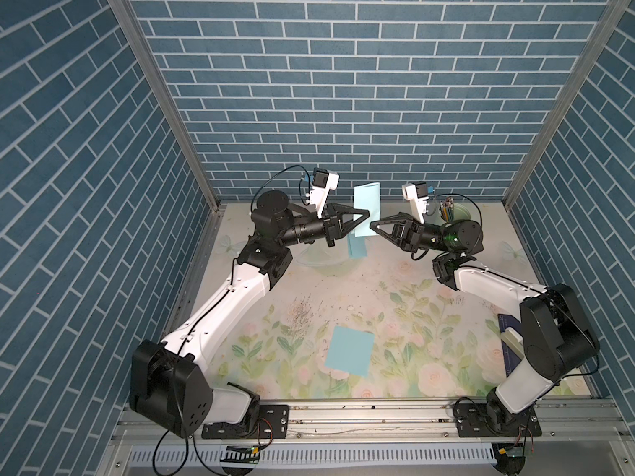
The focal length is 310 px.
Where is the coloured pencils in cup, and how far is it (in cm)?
(446, 207), 98.1 cm
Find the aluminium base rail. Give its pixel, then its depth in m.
(605, 421), 0.770 m
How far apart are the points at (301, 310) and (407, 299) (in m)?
0.332
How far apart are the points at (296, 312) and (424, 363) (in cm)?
39.4
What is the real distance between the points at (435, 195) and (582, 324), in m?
0.342
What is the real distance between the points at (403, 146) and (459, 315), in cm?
58.3
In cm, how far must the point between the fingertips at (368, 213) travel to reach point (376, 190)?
5.2
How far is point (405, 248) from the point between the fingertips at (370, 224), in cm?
9.0
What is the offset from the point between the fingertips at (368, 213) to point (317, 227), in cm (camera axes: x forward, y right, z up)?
-4.1, -10.2, -2.9
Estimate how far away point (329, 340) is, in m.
0.885
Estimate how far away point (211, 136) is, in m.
1.041
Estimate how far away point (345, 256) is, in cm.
106.7
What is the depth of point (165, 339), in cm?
43.3
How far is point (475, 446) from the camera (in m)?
0.726
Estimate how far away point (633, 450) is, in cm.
72.6
